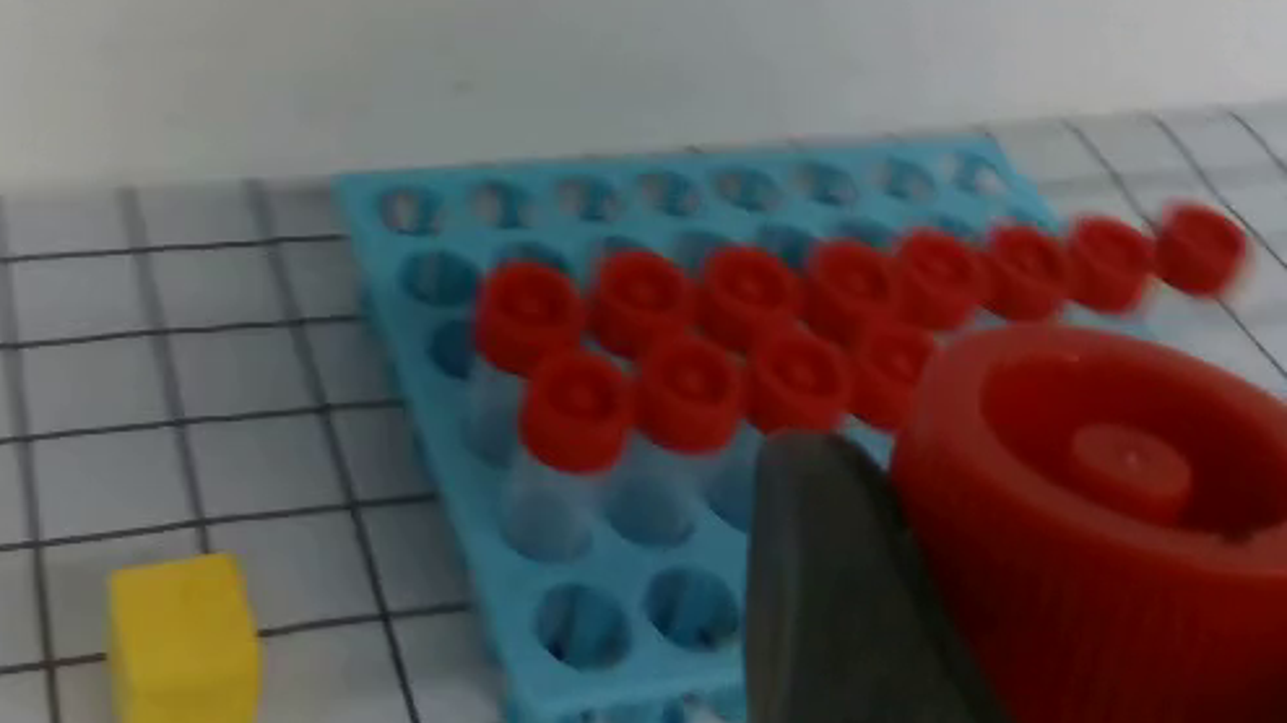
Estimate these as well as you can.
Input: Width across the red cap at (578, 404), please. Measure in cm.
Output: 2.9cm
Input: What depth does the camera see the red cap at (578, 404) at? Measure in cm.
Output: 42.5cm
